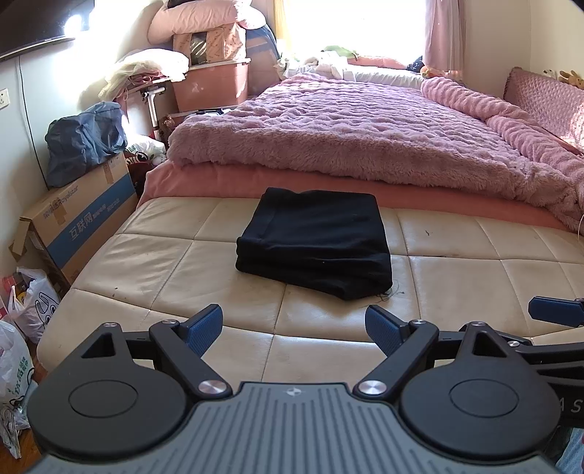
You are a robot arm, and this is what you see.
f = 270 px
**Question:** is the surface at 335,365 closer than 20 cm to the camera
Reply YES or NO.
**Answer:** NO.

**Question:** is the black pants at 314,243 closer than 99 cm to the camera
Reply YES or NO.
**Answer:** YES.

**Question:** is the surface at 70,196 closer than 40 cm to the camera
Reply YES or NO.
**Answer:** NO.

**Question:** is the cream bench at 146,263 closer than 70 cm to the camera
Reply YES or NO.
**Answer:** YES.

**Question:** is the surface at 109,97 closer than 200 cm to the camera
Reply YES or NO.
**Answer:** YES.

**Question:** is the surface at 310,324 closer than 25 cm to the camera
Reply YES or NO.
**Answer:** NO.

